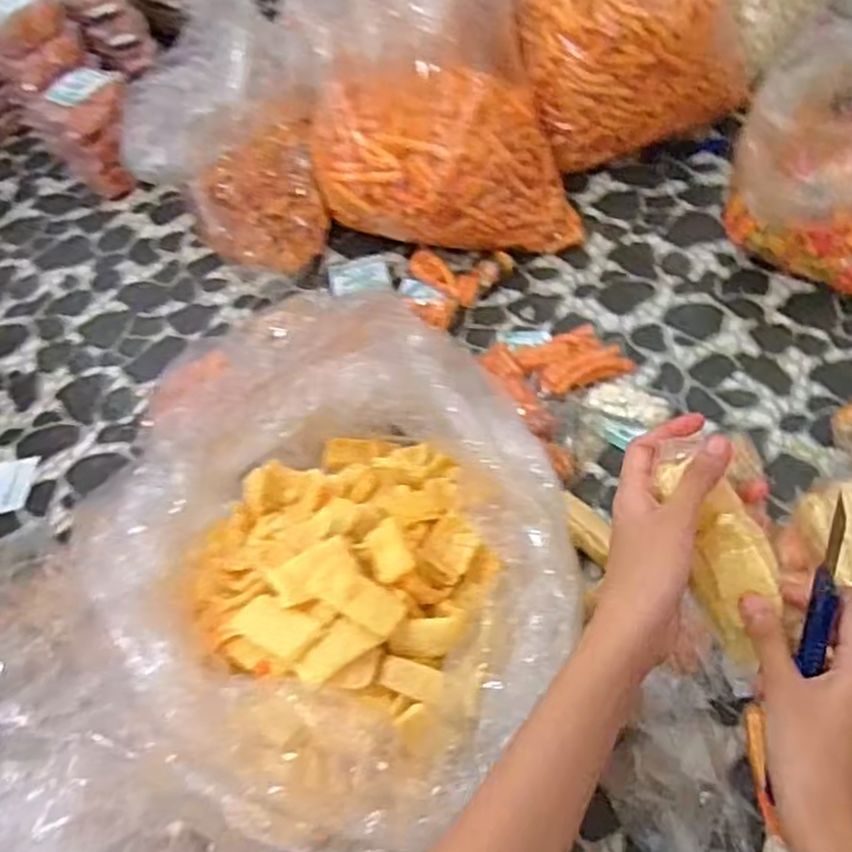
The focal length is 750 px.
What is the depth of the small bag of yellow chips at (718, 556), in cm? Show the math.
Edge pixels: (663, 447), (754, 674)
Actual size ≈ 12.9 cm
Size in pixels = sqrt((754 - 663)^2 + (674 - 447)^2) = 245 px
Distance from the camera = focal length * actual size / size in pixels = 750 * 12.9 / 245 = 39.5 cm
